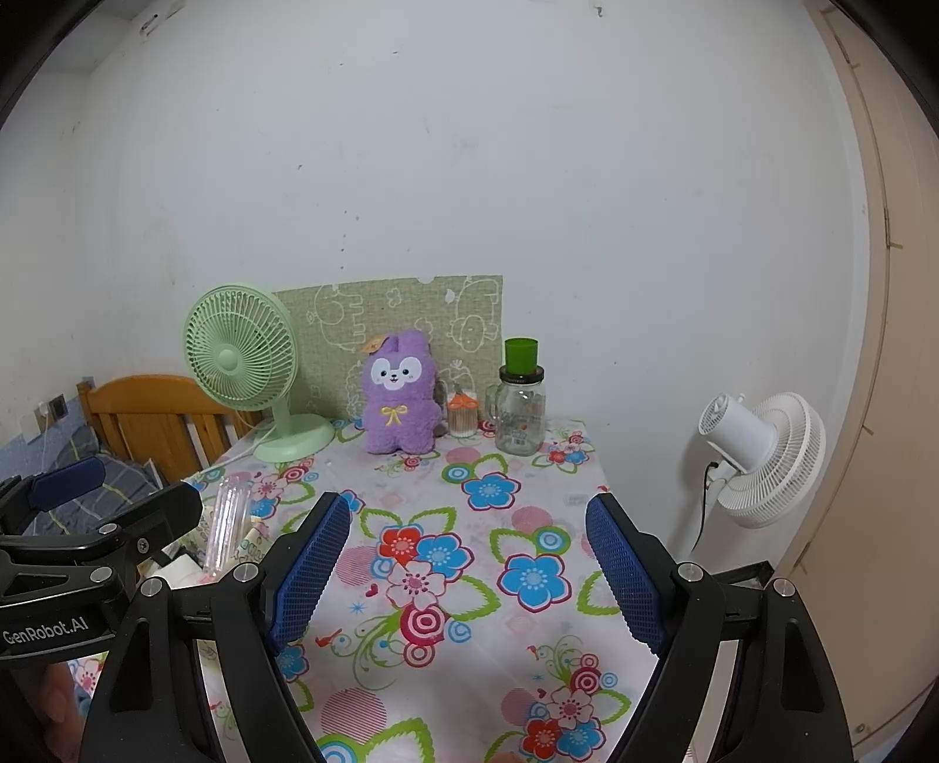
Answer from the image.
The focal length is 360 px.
Question: If the purple plush tows the white fan behind it, which way is the pair heading in the image, left or right?
(A) right (B) left
Answer: B

Question: To crop this photo so the white fan is cut out but the purple plush stays in, which side should be trimmed: left or right?
(A) right (B) left
Answer: A

